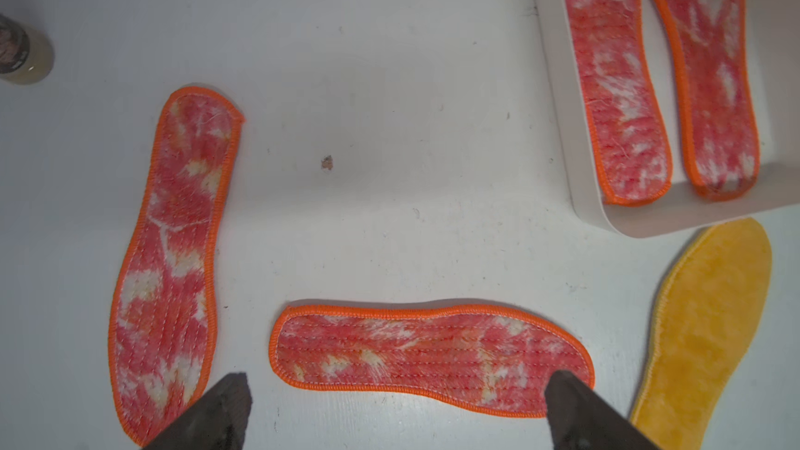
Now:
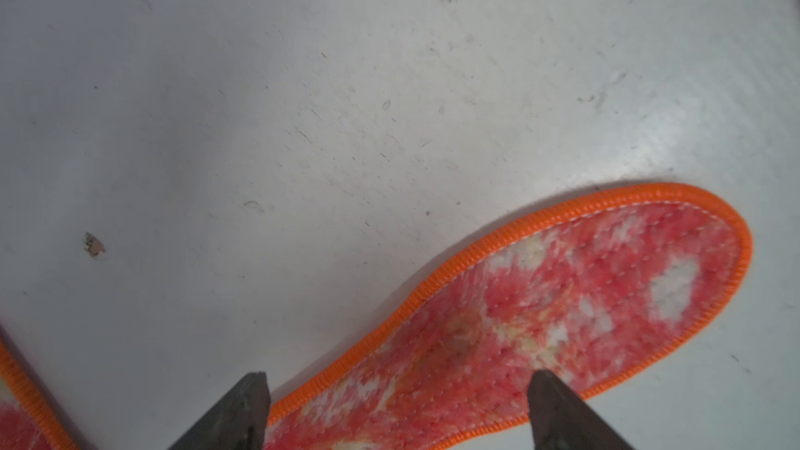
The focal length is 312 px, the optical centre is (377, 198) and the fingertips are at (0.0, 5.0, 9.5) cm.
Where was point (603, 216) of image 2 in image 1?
[549, 334]
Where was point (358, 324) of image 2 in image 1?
[420, 301]
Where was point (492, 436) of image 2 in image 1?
[440, 403]
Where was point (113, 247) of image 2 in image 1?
[334, 172]
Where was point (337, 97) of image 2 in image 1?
[483, 203]
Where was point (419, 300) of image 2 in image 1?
[458, 311]
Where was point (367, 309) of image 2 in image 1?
[428, 297]
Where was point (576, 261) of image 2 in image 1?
[529, 345]
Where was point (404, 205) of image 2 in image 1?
[477, 266]
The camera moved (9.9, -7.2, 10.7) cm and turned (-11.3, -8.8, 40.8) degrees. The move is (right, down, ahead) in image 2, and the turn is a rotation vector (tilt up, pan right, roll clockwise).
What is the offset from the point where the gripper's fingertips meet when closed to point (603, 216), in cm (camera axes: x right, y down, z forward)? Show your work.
In image 1: (549, 334)
Lens distortion: small, but non-square pixels can throw off triangulation
Estimated depth ≈ 11.1 cm
Right of the camera = (x - centre x) * depth / focal length = (603 - 377) * 11.1 / 312 = 8.0 cm
Down from the camera = (y - centre y) * depth / focal length = (216 - 198) * 11.1 / 312 = 0.6 cm
Offset = (right, down, depth) - fingertips = (8.0, 0.6, 11.1) - (0.0, 5.0, 9.5) = (8.0, -4.4, 1.6) cm
Between the fingers? no
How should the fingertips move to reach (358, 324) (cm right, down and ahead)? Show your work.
In image 1: (420, 301)
Lens distortion: small
Without the rotation = (420, 301) rotated by (11.3, 8.8, -40.8) degrees = (502, 175)
Parallax in y = 175 - 324 = -149 px
Pixels from centre = 175 - 198 = -23 px
Depth = (focal length * move down - pixels from centre * move ahead) / parallax = (312 * (-7.2) - (-23) * 10.7) / (-149) = (-2246.4 - (-246.1)) / (-149) = -2000.3 / (-149) = 13.4 cm
Right of the camera ≈ -0.9 cm
Down from the camera ≈ 5.1 cm
Offset = (right, down, depth) - fingertips = (-0.9, 5.1, 13.4) - (0.0, 5.0, 9.5) = (-0.9, 0.1, 3.9) cm
Between the fingers? no
